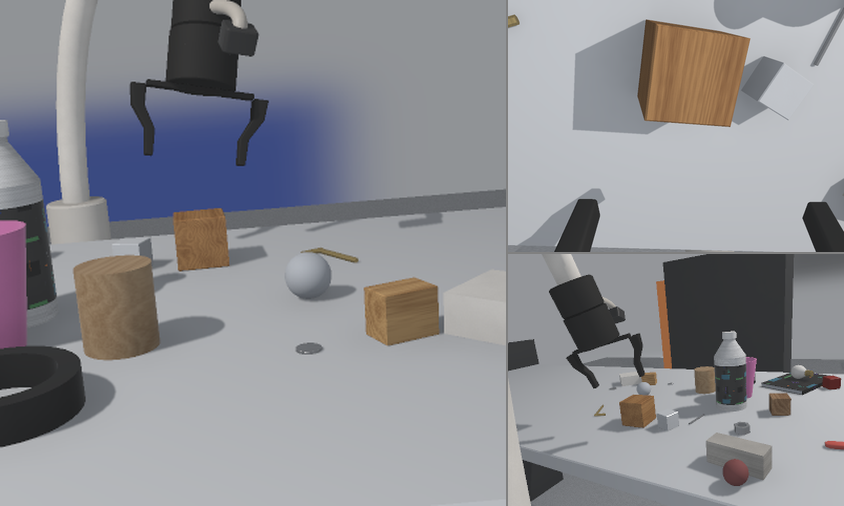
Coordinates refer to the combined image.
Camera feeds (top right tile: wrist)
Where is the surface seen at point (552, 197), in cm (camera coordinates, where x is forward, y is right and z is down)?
(23.3, -9.5, 5.5)

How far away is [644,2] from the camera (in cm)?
19.5

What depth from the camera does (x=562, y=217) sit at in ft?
0.792

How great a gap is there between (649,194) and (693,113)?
0.105 meters

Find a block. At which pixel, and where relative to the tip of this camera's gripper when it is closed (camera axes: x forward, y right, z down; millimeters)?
(777, 86), offset (67, 57, -64)

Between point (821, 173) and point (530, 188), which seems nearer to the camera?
point (530, 188)

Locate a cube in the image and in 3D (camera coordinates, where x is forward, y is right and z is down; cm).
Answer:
(690,74), at (16.4, 0.8, -2.8)

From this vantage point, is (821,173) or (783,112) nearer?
(783,112)

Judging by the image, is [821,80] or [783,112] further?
[821,80]

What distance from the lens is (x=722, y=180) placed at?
259 mm

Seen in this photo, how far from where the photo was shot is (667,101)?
167mm

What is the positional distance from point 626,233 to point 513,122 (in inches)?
5.05

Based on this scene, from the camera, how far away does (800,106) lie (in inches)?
9.72

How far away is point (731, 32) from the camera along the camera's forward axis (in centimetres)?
21.3

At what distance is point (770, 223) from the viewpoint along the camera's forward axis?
0.289m

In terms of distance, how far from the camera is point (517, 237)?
24.0 cm

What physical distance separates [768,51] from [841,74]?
0.070 metres

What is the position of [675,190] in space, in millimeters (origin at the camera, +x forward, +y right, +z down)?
(253, -1, 54)

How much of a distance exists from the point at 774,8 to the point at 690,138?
4.46 inches
